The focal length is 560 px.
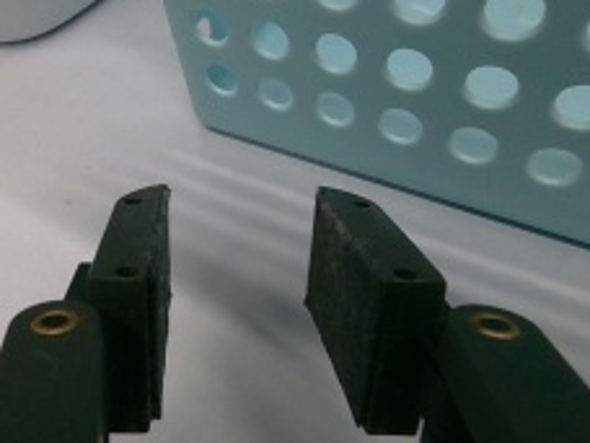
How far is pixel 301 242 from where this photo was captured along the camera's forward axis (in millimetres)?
137

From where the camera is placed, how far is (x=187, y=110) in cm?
16.6

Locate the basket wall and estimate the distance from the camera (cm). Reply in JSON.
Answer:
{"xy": [477, 60], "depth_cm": 10.7}

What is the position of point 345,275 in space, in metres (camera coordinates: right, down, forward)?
(0.007, 0.008, 0.086)

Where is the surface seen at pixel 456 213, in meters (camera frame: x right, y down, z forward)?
(0.037, -0.002, 0.140)

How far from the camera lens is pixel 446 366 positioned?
0.071 metres

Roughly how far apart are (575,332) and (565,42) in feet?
0.188

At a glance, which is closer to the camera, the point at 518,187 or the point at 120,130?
the point at 518,187

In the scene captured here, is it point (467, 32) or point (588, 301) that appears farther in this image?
point (588, 301)

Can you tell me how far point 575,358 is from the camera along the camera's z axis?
119 mm

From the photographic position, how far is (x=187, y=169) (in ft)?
0.500

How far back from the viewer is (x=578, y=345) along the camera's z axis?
0.121 meters

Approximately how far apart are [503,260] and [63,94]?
5.38 inches

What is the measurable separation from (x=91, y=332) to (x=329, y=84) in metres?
0.081

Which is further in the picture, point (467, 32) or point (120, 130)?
point (120, 130)

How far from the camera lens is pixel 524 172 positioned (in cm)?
12.2

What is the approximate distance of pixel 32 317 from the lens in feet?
0.214

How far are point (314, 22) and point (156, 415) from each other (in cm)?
8.0
